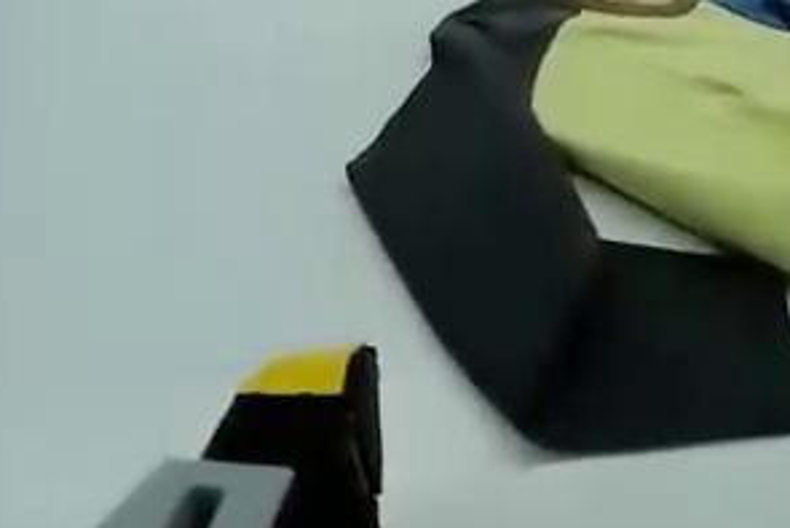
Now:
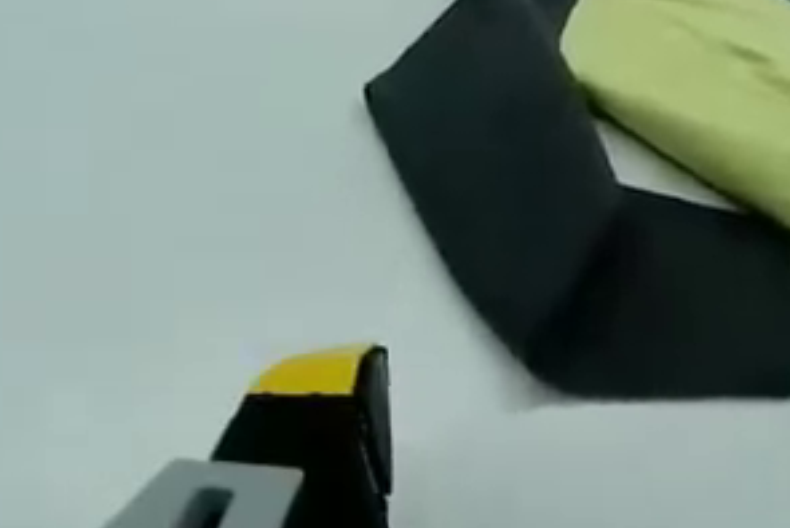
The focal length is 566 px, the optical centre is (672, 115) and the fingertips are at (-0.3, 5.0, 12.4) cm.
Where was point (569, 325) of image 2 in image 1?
[560, 386]
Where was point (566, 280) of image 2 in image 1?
[551, 341]
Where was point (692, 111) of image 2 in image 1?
[667, 155]
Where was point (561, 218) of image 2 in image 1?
[545, 279]
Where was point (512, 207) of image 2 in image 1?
[495, 274]
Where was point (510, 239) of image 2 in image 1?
[495, 306]
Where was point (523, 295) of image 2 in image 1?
[512, 359]
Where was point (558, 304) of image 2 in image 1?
[546, 364]
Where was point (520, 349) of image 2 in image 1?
[512, 413]
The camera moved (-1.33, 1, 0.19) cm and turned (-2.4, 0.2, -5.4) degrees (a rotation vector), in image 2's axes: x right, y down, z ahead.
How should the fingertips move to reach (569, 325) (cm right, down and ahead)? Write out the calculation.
In image 1: (560, 386)
Lens distortion: too large to triangulate
Estimated depth ≈ 17.0 cm
Right of the camera ≈ -3.3 cm
Down from the camera ≈ 6.7 cm
From the fingertips = (right, down, depth) − fingertips = (-3.3, 6.7, 17.0) − (-0.3, 5.0, 12.4) = (-3.0, 1.7, 4.6) cm
Between the fingers? no
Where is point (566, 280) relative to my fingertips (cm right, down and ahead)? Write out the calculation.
In image 1: (551, 341)
Lens distortion: too large to triangulate
Estimated depth ≈ 17.2 cm
Right of the camera ≈ -3.4 cm
Down from the camera ≈ 5.2 cm
From the fingertips = (right, down, depth) − fingertips = (-3.4, 5.2, 17.2) − (-0.3, 5.0, 12.4) = (-3.1, 0.2, 4.8) cm
Between the fingers? no
